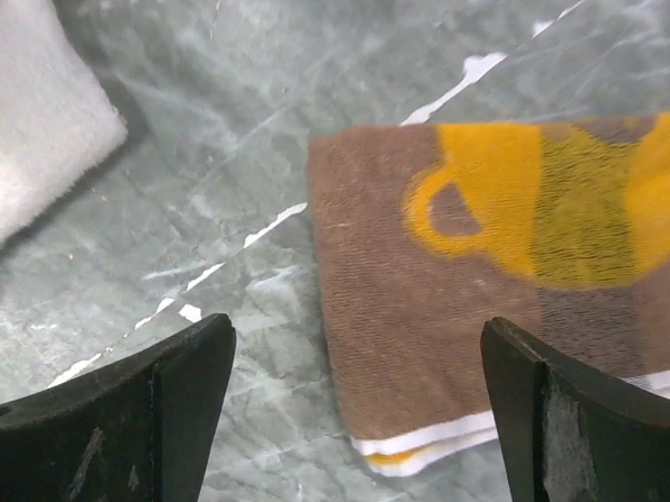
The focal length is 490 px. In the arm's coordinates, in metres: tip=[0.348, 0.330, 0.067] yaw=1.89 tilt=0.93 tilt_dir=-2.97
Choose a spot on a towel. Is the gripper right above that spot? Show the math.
Towel: at (7, 120)
Going straight down, the gripper lands at: (341, 320)
Offset right in the picture ≈ -0.116 m
Offset up in the picture ≈ 0.070 m
Picture right, in the arm's axes = (cos(yaw), sin(yaw)) = (cos(1.89), sin(1.89)) = (-0.314, 0.949)
Picture up, in the arm's axes = (-sin(yaw), cos(yaw)) = (-0.949, -0.314)
Move = offset right * picture right + offset up * picture up = -0.116 * (-0.314, 0.949) + 0.070 * (-0.949, -0.314) = (-0.030, -0.132) m
Goal = tip + move = (0.348, 0.330) + (-0.030, -0.132) = (0.318, 0.198) m
Distance to move = sqrt((-0.030)^2 + (-0.132)^2) = 0.135 m
Lined up (within 0.02 m)? 0.135 >= 0.02, so no
